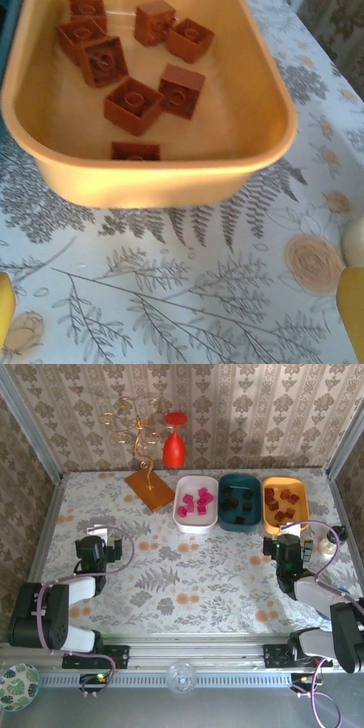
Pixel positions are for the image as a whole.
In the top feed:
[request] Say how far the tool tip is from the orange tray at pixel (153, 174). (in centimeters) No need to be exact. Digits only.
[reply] 7
